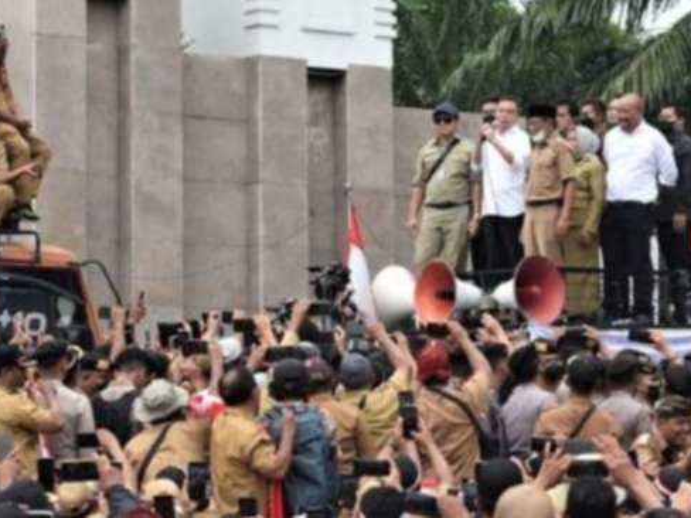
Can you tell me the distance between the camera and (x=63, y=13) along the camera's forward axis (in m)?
28.2

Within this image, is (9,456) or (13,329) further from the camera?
(13,329)

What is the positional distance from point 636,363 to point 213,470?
2797 mm

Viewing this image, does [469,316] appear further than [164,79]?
No

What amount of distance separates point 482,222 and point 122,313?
189 inches

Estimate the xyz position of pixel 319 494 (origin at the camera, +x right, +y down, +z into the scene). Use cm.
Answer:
(-12, 109, 1485)

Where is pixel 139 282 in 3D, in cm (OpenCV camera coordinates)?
(-184, 21, 2855)

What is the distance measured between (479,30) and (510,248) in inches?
1141

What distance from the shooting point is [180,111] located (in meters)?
29.2

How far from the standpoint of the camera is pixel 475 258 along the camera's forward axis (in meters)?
23.9

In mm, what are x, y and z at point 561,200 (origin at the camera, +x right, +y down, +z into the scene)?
(1525, -415, 22605)

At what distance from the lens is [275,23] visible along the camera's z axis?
98.8ft

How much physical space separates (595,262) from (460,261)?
1267 mm

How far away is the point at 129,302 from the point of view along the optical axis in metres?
28.2

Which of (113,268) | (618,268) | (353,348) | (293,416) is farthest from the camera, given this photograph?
(113,268)

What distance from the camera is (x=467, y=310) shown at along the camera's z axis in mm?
21741

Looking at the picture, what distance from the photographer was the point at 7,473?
45.7ft

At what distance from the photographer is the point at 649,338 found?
63.5ft

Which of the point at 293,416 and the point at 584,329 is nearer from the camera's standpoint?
the point at 293,416

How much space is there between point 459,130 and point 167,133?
9.73ft

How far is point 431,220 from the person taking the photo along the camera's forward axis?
23911mm

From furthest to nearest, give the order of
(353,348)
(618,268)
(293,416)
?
(618,268) > (353,348) > (293,416)

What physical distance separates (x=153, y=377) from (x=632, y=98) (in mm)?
6264
